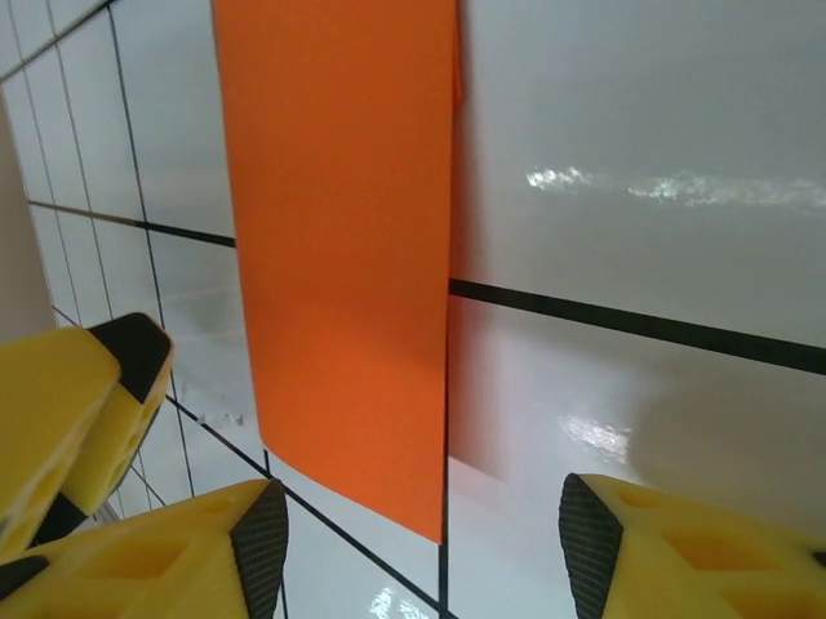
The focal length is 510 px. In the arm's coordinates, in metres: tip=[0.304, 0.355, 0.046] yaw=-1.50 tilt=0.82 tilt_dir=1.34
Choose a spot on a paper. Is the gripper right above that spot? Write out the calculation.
Paper: pixel (342, 232)
Where the gripper would land: (525, 441)
Offset right in the image ≈ -0.058 m
Offset up in the image ≈ 0.044 m
Image right, in the arm's axes = (cos(yaw), sin(yaw)) = (cos(-1.50), sin(-1.50)) = (0.071, -0.997)
Image up, in the arm's axes = (-sin(yaw), cos(yaw)) = (0.997, 0.071)
Move = offset right * image right + offset up * image up = -0.058 * (0.071, -0.997) + 0.044 * (0.997, 0.071) = (0.040, 0.061) m
Goal = tip + move = (0.304, 0.355) + (0.040, 0.061) = (0.344, 0.416) m
Distance to move = sqrt(0.040^2 + 0.061^2) = 0.073 m
Lined up (within 0.02 m)? 0.073 >= 0.02, so no
